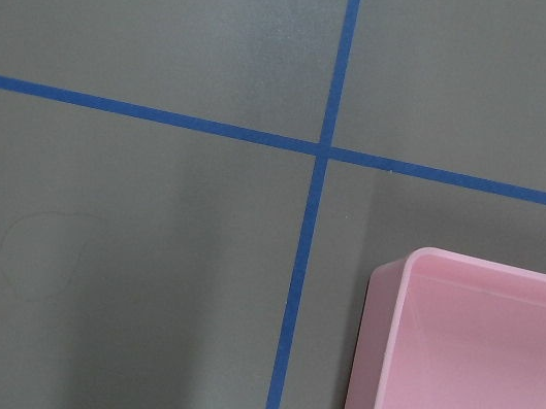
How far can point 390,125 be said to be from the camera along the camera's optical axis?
0.393 m

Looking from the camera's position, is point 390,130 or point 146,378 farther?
point 390,130

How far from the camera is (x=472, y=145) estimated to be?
1.296 feet

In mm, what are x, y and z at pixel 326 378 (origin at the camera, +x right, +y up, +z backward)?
(41, -133, -364)

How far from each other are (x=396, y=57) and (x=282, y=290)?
0.213 m

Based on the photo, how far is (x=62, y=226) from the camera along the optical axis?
0.365m

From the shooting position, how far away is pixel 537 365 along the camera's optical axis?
0.374m

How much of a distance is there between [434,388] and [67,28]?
1.335 ft

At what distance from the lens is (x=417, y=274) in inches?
14.74

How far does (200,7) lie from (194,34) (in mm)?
24

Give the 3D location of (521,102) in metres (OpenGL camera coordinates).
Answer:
(0.205, 0.084, -0.402)

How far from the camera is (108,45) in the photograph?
385 mm

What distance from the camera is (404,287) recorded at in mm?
275

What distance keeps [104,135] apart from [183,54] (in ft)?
0.301

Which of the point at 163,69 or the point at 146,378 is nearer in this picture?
the point at 146,378

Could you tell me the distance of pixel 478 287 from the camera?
0.377 metres

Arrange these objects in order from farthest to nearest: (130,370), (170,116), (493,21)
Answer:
1. (493,21)
2. (170,116)
3. (130,370)

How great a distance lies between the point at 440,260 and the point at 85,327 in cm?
25.9

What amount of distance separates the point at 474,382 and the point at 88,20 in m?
0.420

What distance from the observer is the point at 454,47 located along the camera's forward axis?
40.4 centimetres

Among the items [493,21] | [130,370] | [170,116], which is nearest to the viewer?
[130,370]

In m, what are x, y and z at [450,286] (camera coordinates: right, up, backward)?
(0.138, -0.064, -0.377)
